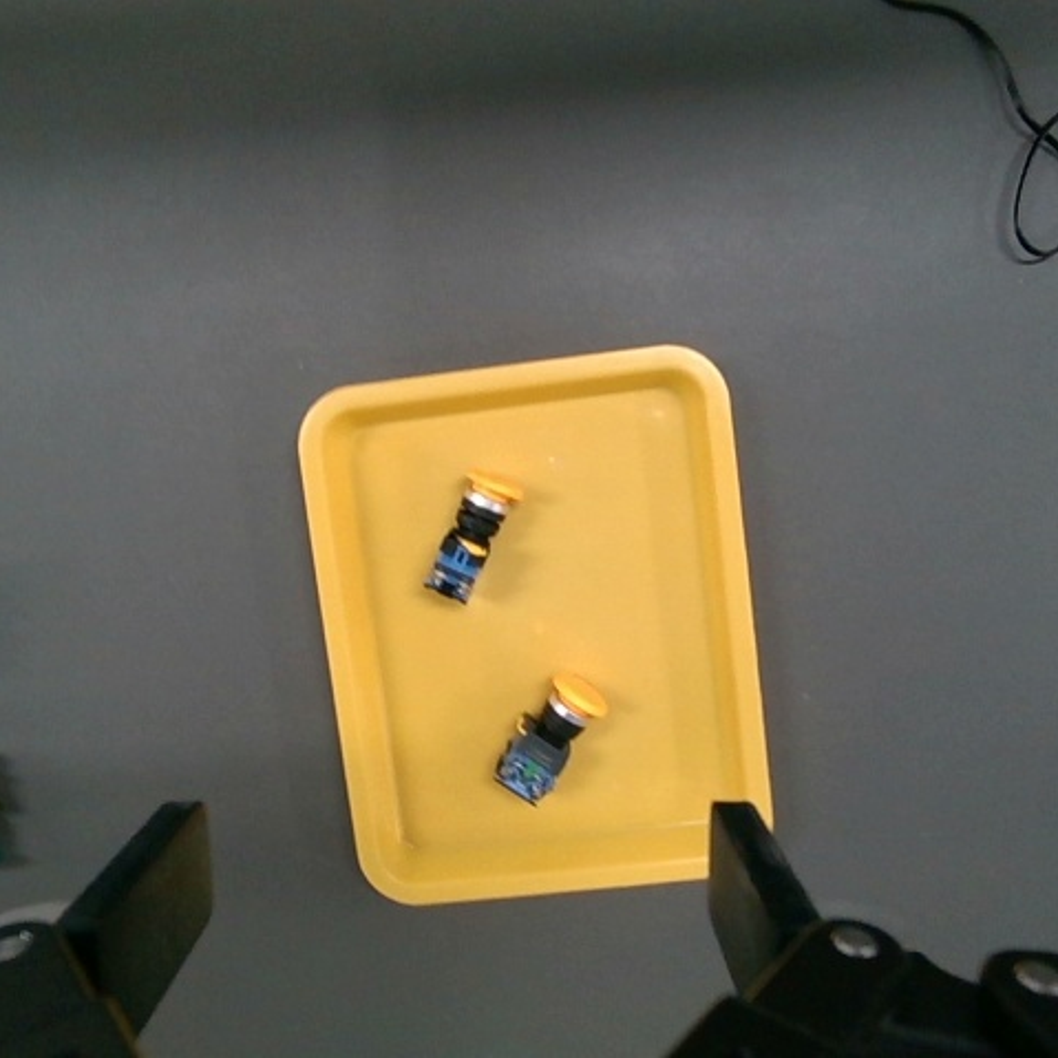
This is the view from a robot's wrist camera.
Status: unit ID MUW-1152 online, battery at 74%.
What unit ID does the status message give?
The unit ID is MUW-1152.
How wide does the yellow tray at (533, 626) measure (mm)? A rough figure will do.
approx. 268 millimeters
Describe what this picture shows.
Two push-button switches with orange-yellow caps lie in a yellow tray on a grey surface, with dark gripper fingers at the bottom and a black cable in the top right corner.
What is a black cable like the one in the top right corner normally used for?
Carrying power or signals
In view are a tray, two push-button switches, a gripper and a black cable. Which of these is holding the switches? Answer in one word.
Tray
